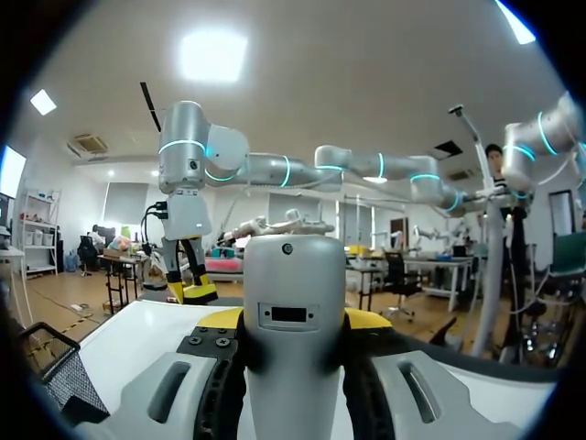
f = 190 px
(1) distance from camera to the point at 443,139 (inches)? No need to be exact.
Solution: 89 inches, roughly.
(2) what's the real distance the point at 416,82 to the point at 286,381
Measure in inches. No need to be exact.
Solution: 97 inches or so.
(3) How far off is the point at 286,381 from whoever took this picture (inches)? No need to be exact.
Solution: Approximately 3 inches.
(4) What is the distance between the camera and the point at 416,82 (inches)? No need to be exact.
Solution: Somewhere near 54 inches.
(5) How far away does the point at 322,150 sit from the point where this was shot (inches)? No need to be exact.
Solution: Its depth is about 25 inches.
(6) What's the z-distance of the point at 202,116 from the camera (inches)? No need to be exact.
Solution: Depth: 13 inches.
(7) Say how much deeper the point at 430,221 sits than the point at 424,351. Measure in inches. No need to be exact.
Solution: About 163 inches further away.
